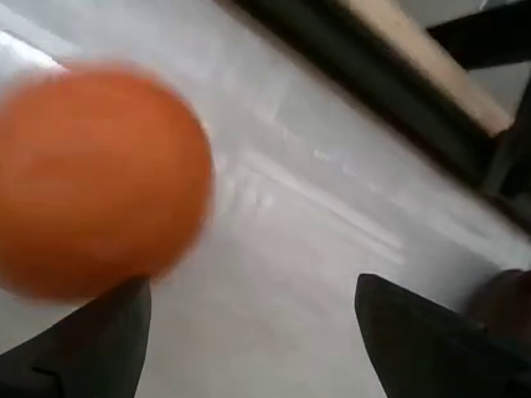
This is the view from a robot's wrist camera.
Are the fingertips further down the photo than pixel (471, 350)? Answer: No.
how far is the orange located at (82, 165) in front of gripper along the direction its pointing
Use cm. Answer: Still 1.3 cm.
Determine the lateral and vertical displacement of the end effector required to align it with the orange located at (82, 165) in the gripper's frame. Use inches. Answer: The gripper should go 1.8 in to the left and 1.3 in up.
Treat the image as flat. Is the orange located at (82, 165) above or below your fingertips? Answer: In the image, the orange located at (82, 165) is above the fingertips.
